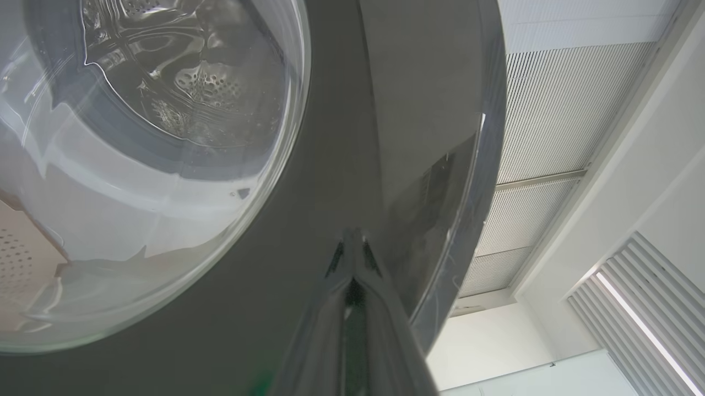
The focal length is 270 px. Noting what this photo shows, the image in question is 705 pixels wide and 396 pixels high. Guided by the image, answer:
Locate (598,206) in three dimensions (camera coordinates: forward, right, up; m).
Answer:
(1.813, 1.710, -0.106)

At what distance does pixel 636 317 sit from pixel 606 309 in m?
0.207

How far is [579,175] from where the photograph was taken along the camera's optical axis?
1784 mm

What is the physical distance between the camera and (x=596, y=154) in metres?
1.684

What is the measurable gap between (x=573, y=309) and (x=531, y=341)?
1.487 feet

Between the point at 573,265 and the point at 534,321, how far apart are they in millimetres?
709

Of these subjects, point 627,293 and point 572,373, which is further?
point 627,293

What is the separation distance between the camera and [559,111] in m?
1.394

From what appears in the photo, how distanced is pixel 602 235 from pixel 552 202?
0.388 meters

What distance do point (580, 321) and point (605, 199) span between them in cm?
102.3

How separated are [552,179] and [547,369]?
3.705ft

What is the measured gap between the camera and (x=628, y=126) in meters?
1.495

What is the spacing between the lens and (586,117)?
4.801ft

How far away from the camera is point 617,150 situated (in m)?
1.595

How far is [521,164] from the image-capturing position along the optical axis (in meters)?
1.605

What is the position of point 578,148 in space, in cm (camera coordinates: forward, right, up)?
(161.4, 139.2, 26.3)

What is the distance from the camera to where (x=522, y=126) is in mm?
1413

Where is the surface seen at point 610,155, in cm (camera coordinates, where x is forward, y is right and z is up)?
(161.7, 161.1, 22.5)

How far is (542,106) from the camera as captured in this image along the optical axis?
1.352m
